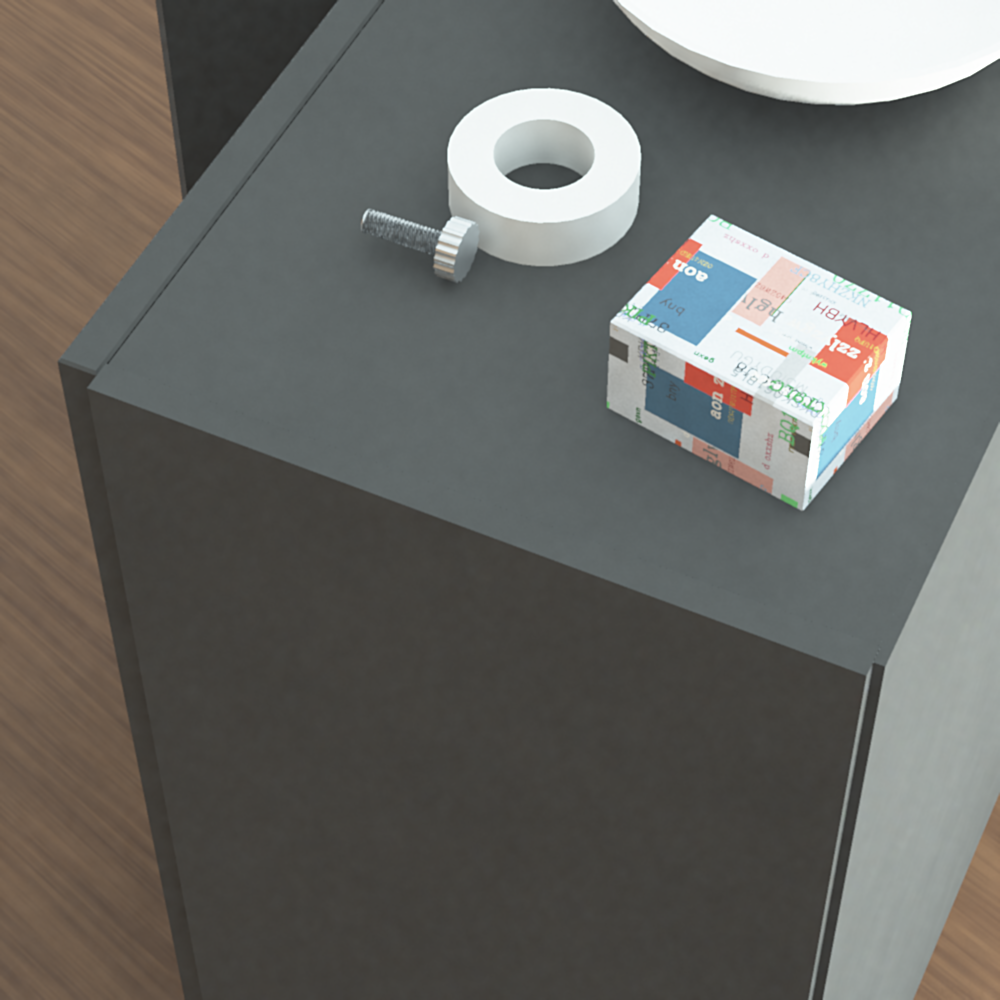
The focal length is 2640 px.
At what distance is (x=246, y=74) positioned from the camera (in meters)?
1.12

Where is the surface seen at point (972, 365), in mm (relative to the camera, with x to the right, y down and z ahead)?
(142, -40, 791)

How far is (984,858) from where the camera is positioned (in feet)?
4.29

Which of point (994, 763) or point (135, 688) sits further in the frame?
point (994, 763)

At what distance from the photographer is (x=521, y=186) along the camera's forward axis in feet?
2.67

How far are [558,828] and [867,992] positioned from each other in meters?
0.22

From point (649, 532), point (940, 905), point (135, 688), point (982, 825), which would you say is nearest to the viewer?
point (649, 532)

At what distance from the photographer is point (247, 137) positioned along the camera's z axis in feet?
2.81

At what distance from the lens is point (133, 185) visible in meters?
1.61

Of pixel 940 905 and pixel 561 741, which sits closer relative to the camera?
pixel 561 741

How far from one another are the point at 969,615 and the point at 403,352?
0.22m

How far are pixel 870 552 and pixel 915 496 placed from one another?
0.03 m

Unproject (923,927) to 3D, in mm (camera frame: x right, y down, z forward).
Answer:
(187, 189, 1165)

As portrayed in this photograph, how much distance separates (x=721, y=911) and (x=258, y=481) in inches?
8.16

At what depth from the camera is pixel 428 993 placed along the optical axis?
3.220 ft

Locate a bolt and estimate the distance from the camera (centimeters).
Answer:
[441, 244], 80.1 centimeters

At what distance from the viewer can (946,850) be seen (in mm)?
1139

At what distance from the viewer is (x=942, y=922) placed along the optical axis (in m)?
1.27
